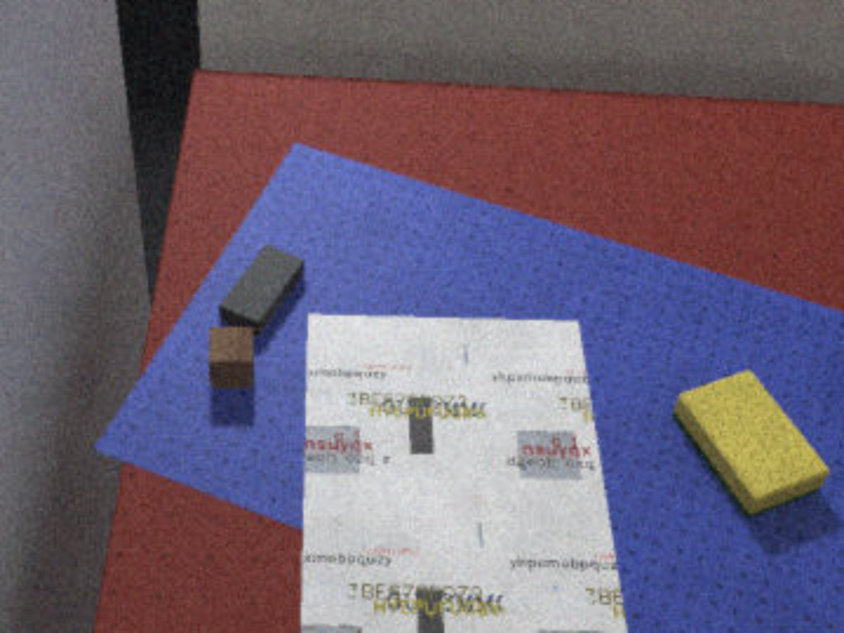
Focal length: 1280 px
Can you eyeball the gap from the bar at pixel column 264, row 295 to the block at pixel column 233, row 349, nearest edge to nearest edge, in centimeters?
1.6 cm
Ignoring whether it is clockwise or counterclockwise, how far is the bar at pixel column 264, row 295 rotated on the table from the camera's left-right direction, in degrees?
65°
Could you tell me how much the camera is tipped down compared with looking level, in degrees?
49°
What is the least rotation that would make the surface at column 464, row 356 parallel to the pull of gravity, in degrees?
90°
